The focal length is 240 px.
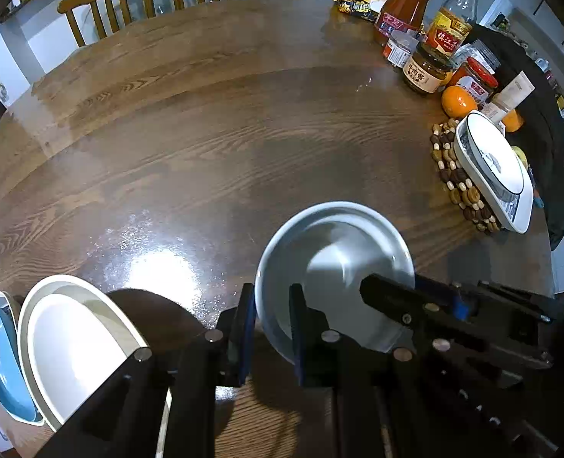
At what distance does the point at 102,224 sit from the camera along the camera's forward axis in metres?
0.156

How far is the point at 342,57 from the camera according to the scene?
0.259 m

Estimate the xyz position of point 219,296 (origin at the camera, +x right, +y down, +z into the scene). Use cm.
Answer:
(-4.3, 4.7, 15.5)

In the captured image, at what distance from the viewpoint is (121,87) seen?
7.99 inches

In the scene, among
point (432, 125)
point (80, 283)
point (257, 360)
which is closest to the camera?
point (80, 283)

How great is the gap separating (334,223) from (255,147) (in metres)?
0.109

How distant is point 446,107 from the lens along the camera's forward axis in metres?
0.244

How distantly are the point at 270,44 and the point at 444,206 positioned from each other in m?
0.299

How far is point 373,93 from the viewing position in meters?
0.240

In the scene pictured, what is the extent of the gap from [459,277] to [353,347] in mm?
190

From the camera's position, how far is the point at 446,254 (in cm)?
18.7

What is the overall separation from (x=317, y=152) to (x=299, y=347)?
168mm

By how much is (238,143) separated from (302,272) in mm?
122

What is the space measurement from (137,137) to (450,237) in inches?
12.82

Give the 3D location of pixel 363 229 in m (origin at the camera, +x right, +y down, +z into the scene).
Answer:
(0.044, 0.000, 0.121)

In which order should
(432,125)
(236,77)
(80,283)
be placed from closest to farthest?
1. (80,283)
2. (236,77)
3. (432,125)

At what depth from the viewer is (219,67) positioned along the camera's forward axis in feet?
0.733

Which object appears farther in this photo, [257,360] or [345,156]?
[345,156]

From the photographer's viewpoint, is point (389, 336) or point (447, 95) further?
point (447, 95)

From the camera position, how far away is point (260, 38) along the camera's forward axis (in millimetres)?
254

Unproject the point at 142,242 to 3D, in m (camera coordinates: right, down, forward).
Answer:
(-0.107, 0.010, 0.158)

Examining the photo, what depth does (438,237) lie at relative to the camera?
0.626 feet

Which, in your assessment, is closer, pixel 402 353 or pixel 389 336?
pixel 402 353
